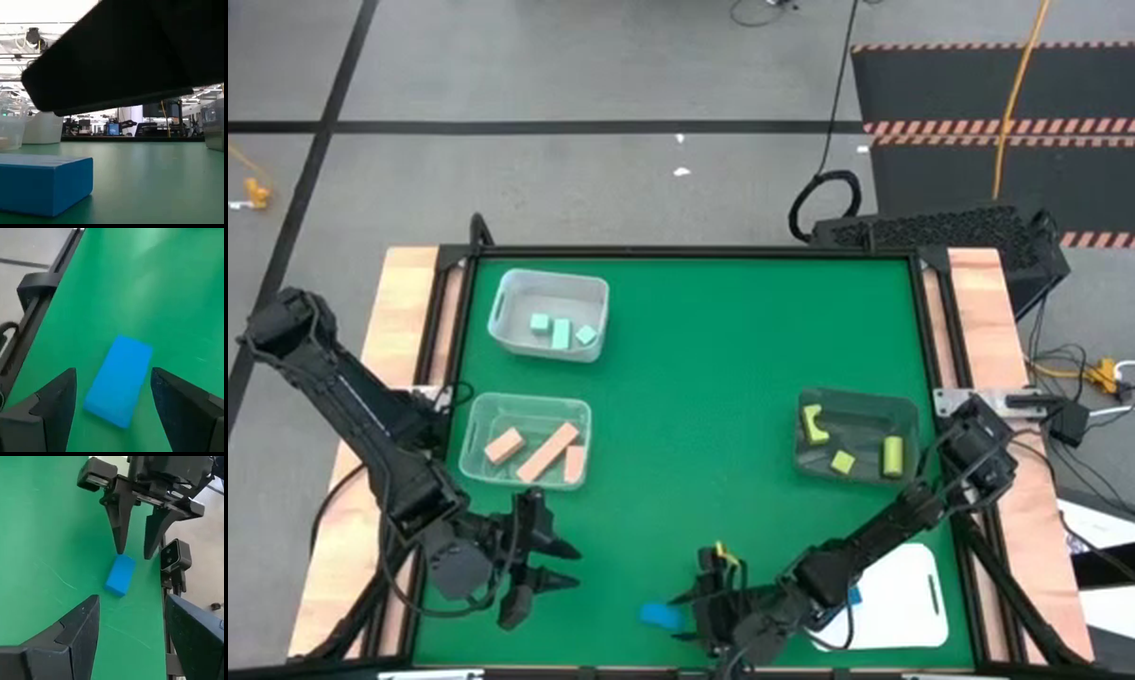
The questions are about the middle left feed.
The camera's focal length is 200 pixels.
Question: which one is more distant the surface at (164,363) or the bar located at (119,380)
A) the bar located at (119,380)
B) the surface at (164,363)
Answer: B

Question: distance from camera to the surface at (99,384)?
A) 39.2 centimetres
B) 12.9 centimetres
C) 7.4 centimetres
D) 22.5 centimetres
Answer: B

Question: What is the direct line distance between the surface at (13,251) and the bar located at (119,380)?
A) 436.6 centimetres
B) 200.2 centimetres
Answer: B

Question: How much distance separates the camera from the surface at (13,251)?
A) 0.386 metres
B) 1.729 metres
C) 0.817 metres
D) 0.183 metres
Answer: B

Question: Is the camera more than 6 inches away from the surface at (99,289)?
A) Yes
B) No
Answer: A

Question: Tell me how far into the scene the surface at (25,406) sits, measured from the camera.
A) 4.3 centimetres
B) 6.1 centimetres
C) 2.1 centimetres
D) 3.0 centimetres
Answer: B

